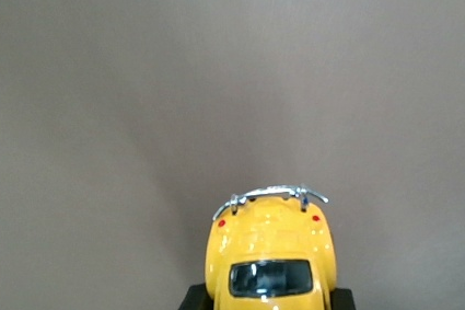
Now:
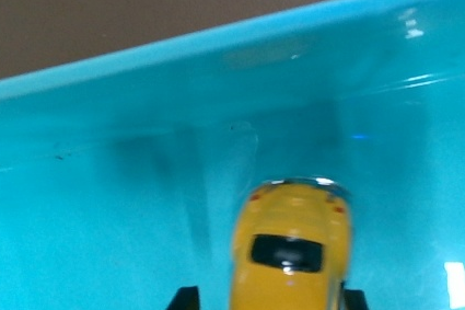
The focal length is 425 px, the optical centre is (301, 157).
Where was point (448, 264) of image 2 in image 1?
out of view
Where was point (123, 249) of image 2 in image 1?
out of view
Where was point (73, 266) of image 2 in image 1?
out of view
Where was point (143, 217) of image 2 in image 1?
out of view
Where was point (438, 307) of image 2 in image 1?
out of view
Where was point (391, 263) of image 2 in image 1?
out of view
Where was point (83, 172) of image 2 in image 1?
out of view
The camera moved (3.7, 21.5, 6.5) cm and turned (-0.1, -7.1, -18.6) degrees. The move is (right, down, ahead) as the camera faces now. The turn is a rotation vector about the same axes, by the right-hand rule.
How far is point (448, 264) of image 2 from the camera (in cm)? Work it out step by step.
Match in image 1: out of view, so can't triangulate
Estimated depth ≈ 17.5 cm
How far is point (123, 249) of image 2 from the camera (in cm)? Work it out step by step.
Match in image 1: out of view, so can't triangulate
Estimated depth ≈ 19.9 cm
